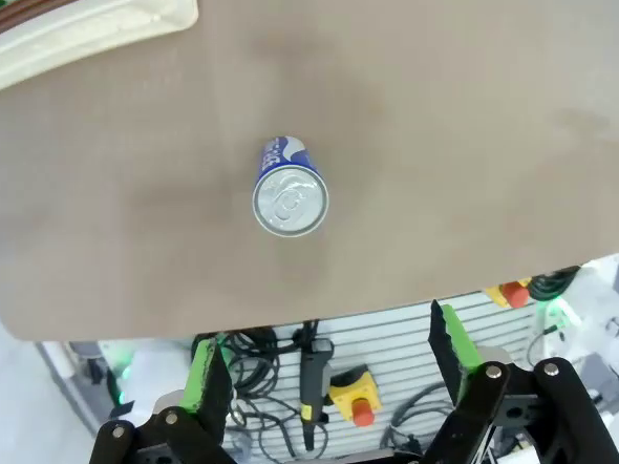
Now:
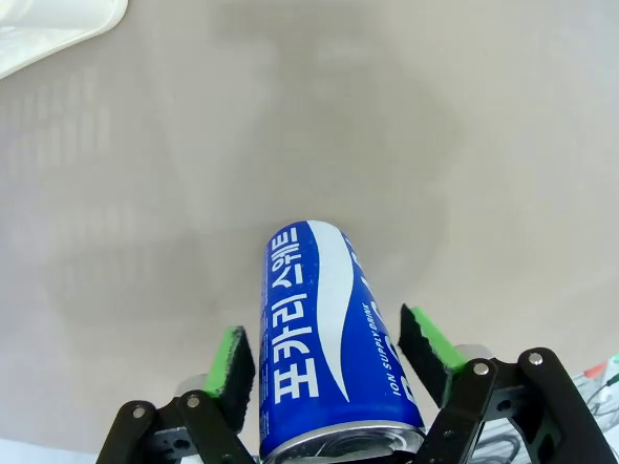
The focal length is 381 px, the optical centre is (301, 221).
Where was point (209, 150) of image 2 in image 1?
[235, 94]
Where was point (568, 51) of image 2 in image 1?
[439, 45]
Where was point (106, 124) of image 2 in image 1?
[180, 77]
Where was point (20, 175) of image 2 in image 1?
[118, 104]
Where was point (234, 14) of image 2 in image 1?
[252, 26]
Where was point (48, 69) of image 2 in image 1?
[148, 45]
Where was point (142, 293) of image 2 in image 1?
[185, 179]
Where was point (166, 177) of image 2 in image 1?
[210, 108]
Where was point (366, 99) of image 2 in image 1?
[317, 71]
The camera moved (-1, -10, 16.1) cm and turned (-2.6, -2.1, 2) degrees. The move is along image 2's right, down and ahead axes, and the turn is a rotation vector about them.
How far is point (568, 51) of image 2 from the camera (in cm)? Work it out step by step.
Match in image 1: (439, 45)
Lens distortion: too large to triangulate
Depth by eye ≈ 16.8 cm
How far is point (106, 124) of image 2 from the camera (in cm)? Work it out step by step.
Match in image 1: (180, 77)
Lens distortion: too large to triangulate
Depth by eye ≈ 17.4 cm
